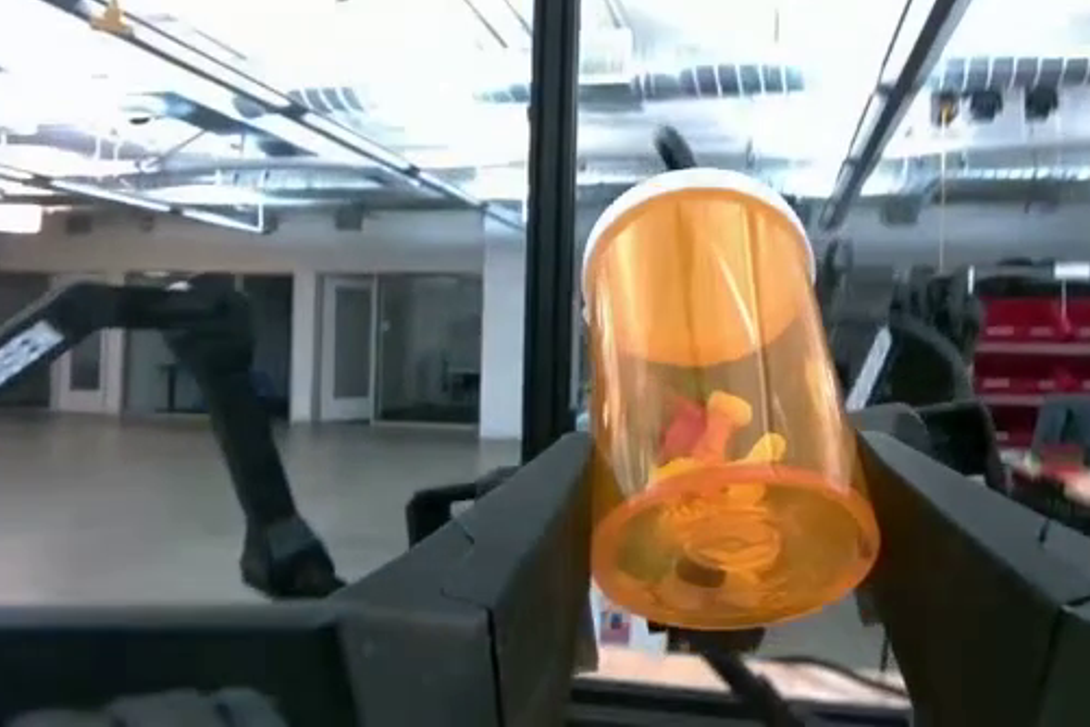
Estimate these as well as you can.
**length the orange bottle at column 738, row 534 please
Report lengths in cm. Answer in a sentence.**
Along its longest axis, the orange bottle at column 738, row 534 measures 7.2 centimetres.

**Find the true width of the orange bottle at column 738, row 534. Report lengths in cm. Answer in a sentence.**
Edge to edge, the orange bottle at column 738, row 534 spans 3.6 centimetres.

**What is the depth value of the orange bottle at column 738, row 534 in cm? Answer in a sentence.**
The image puts the orange bottle at column 738, row 534 at a depth of 9.0 centimetres.

